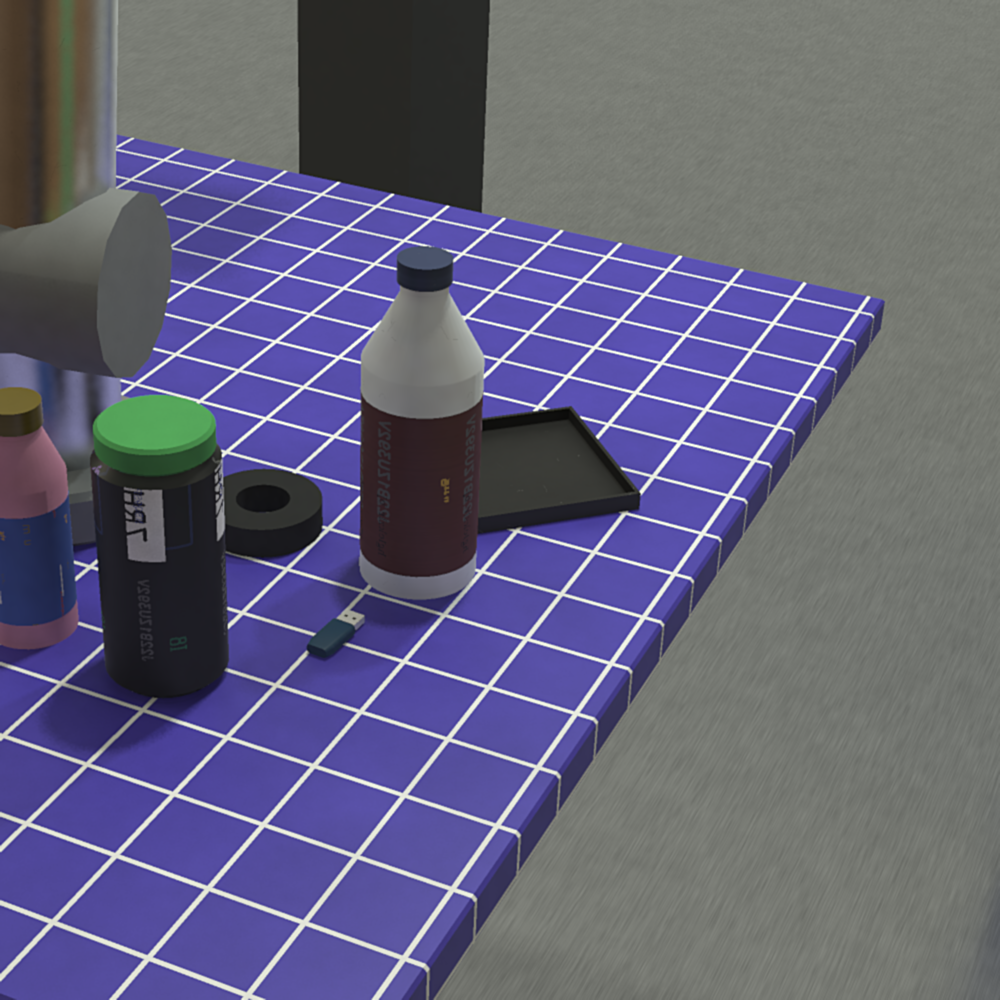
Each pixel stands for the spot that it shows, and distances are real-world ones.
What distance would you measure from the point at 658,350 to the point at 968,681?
4.601 ft

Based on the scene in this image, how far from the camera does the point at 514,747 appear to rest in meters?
1.008

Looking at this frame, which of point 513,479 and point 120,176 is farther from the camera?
point 120,176

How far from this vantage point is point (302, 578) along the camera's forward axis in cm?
113.3

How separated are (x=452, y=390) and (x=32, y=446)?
0.219 meters

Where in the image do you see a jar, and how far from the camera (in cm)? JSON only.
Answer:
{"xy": [160, 545], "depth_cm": 97.6}

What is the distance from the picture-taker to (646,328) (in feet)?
4.692

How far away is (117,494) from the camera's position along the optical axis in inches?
37.99

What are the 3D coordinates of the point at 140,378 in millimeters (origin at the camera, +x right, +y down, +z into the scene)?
(-241, -81, 1332)

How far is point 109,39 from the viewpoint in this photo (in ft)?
3.522

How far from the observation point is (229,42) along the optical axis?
188.71 inches

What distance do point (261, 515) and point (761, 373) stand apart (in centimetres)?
40.1

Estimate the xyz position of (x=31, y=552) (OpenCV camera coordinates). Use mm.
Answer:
(-243, 27, 1033)

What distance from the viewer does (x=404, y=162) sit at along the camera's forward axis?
3065mm

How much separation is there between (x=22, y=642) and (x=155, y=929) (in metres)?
0.233

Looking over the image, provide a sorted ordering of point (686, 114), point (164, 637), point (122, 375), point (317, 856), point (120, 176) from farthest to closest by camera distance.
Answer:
point (686, 114)
point (120, 176)
point (122, 375)
point (164, 637)
point (317, 856)

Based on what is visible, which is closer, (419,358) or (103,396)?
(419,358)

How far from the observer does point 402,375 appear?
1.051 m
